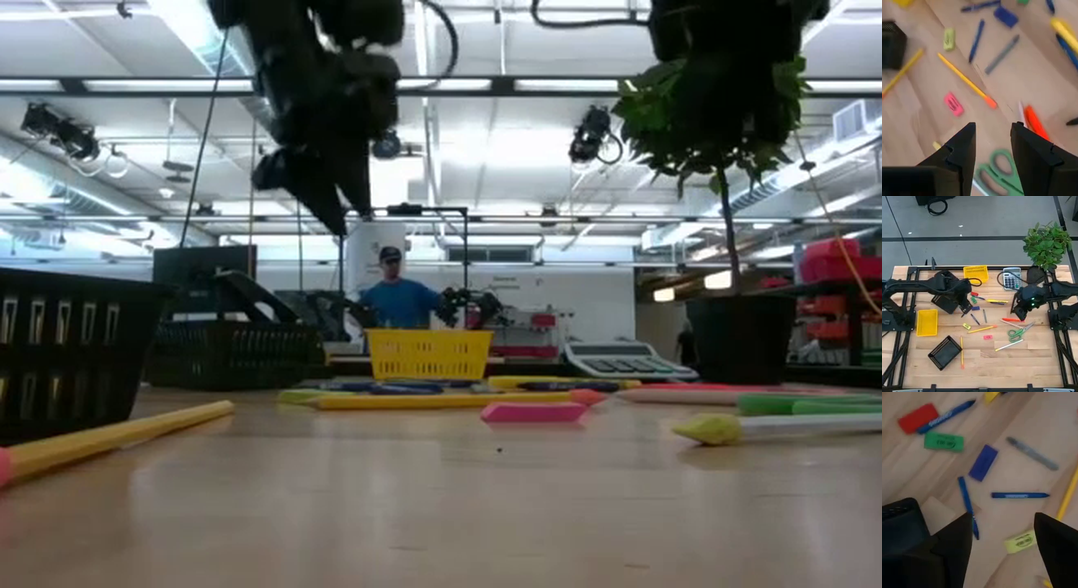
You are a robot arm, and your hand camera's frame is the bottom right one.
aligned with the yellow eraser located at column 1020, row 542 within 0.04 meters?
No.
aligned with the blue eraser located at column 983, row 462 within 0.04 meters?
Yes.
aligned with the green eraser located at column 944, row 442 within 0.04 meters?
No.
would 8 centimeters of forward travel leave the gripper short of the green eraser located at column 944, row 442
Yes.
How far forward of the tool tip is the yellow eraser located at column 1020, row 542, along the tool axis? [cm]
The gripper's remaining advance to be level with the yellow eraser located at column 1020, row 542 is 11.5 centimeters.
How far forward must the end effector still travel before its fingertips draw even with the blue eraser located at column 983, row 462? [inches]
The along-axis distance from the fingertips to the blue eraser located at column 983, row 462 works out to 5.5 inches.
